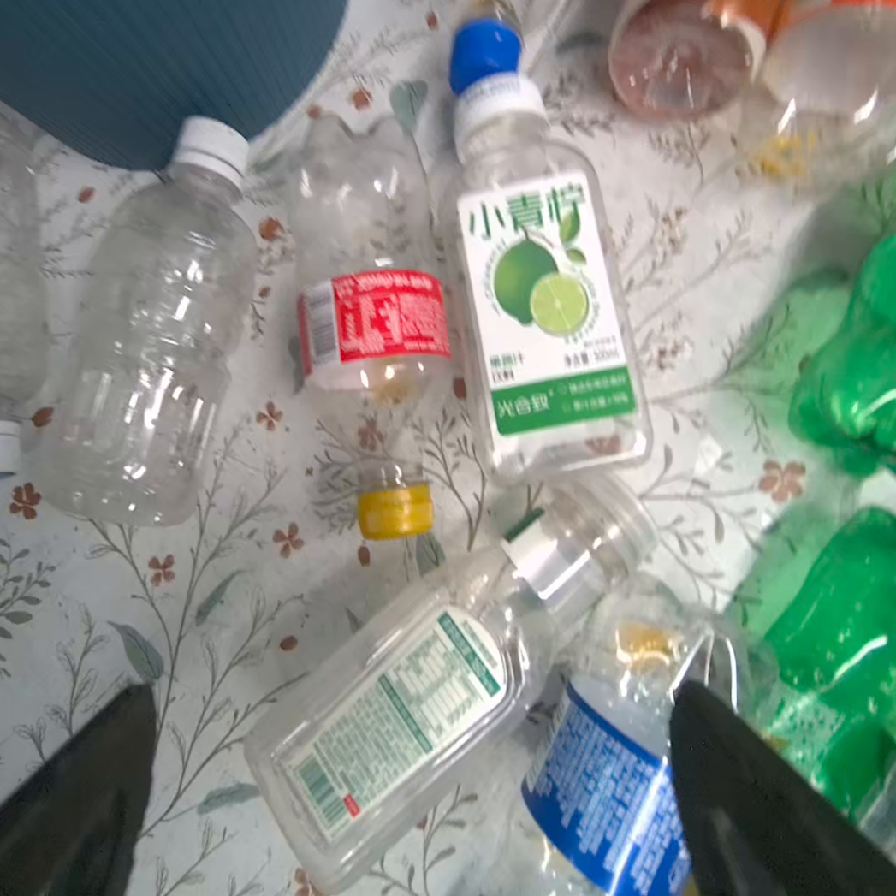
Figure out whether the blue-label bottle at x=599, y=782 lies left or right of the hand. Should be right.
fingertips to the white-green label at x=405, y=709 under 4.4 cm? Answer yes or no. No.
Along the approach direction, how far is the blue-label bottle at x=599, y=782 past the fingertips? Close to 4.9 cm.
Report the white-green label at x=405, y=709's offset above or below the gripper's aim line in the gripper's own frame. Move the gripper 8.4 cm down.
